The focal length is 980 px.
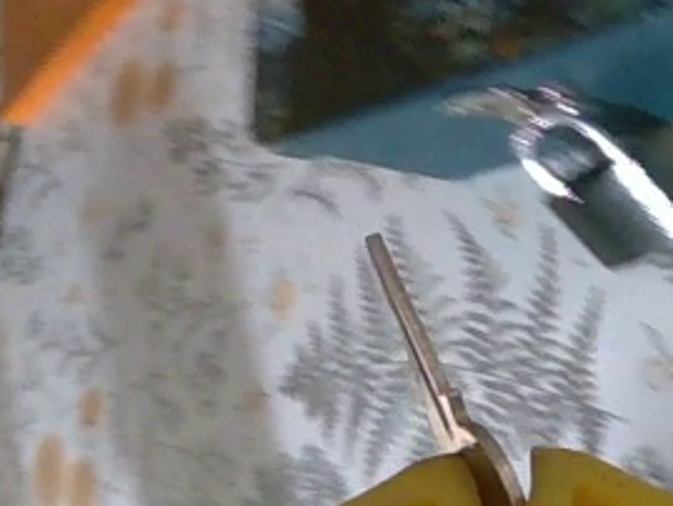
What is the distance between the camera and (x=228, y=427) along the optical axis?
0.42 meters

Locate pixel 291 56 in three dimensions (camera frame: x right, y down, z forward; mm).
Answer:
(-13, -57, 282)

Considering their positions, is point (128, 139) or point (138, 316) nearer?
point (138, 316)

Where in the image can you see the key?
[421, 346]

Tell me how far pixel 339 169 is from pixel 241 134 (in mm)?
77

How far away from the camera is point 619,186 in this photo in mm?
245

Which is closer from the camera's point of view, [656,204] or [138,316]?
[656,204]

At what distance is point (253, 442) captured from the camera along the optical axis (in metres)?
0.41

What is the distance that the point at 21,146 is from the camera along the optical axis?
0.65m

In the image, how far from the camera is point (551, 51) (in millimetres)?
203

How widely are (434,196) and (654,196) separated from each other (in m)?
0.10

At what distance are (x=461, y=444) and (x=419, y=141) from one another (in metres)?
0.19

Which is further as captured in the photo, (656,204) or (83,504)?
(83,504)

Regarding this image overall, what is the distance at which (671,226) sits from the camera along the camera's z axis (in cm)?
25.0

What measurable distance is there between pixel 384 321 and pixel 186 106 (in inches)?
7.44

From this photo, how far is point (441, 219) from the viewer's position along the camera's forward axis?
0.33 m

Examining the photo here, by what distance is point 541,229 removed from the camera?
297 mm

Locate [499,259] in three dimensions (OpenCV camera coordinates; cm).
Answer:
(5.2, 0.2, 31.1)
